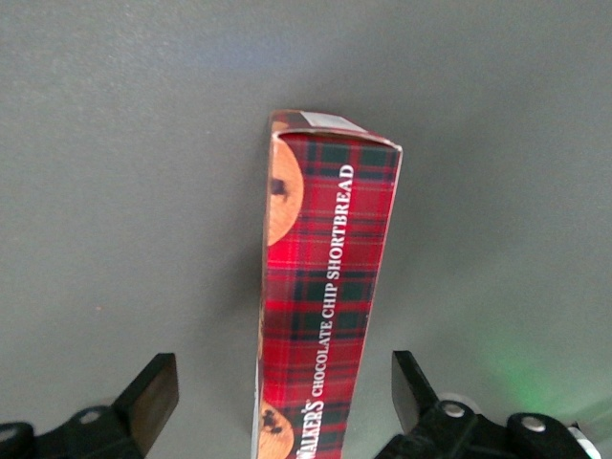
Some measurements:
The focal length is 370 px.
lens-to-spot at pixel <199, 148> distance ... 18 cm.
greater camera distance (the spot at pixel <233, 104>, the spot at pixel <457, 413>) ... The spot at pixel <233, 104>.
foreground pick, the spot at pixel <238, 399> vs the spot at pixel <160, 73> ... The spot at pixel <160, 73>.
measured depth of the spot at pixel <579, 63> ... 19 cm.
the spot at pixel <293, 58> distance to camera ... 17 cm.
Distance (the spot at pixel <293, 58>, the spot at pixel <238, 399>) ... 22 cm.
